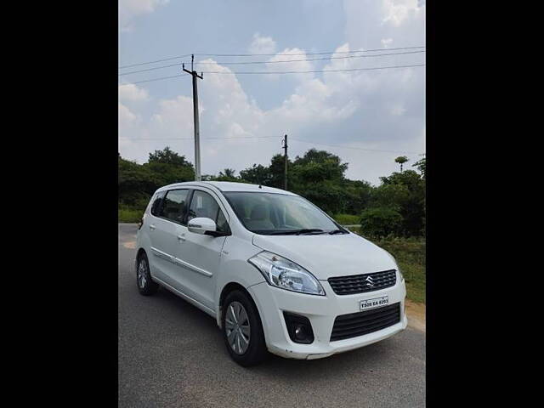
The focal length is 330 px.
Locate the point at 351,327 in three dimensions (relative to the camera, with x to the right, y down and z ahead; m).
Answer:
(0.65, 1.01, 2.69)

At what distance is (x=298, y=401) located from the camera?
2.41 metres

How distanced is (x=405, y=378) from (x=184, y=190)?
3.33 m

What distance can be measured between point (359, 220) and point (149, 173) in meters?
19.8

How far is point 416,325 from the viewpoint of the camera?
4086 millimetres

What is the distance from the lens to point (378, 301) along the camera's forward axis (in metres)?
2.81

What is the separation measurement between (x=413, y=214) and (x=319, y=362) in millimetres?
8821

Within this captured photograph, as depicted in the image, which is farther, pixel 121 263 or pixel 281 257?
pixel 121 263

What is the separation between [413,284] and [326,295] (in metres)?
4.29

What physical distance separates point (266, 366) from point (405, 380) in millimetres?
1174

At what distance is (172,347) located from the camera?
10.7 ft

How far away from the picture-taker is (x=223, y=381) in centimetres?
266

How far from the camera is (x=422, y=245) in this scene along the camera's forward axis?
9.63 m

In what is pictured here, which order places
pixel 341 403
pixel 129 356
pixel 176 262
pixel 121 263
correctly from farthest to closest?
pixel 121 263, pixel 176 262, pixel 129 356, pixel 341 403

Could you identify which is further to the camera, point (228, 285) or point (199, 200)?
point (199, 200)

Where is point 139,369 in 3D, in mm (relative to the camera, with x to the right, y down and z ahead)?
(-1147, 1434, 2852)

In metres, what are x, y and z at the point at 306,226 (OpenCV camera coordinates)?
(0.39, 0.26, 3.73)

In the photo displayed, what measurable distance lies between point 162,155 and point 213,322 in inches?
1261

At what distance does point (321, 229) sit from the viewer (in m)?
3.71

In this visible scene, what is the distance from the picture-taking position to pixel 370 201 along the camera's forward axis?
1173 centimetres

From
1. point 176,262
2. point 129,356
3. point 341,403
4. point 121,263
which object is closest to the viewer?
point 341,403

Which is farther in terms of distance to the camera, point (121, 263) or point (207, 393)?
point (121, 263)

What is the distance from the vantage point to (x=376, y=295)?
9.20 feet
